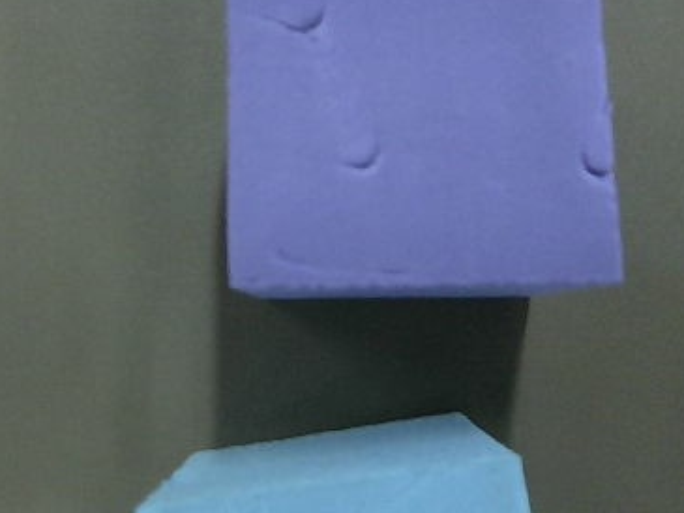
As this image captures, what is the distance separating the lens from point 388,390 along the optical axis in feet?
0.664

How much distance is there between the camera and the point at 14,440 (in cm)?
20.0

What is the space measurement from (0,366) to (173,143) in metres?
0.066

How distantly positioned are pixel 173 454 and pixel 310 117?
9.5 centimetres

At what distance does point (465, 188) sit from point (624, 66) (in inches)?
3.34

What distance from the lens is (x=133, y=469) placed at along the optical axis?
0.201 metres

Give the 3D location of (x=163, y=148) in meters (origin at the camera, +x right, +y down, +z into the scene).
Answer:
(-0.043, -0.026, 0.204)

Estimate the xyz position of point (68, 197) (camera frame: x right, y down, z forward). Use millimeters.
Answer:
(-65, -14, 203)

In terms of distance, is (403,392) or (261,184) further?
(403,392)

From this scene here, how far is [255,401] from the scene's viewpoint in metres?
0.202

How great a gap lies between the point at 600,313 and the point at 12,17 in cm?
15.7

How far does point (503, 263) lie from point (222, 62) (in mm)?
95

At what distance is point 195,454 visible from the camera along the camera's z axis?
0.201 metres

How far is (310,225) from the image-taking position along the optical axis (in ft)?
0.474

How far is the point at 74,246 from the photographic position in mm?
203

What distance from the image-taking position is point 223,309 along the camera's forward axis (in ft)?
0.664

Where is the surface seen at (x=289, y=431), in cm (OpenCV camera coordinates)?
(-1.2, 4.0, 20.1)

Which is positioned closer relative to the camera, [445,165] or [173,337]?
[445,165]

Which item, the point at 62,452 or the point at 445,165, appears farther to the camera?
the point at 62,452

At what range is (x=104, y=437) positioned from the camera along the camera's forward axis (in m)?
0.201
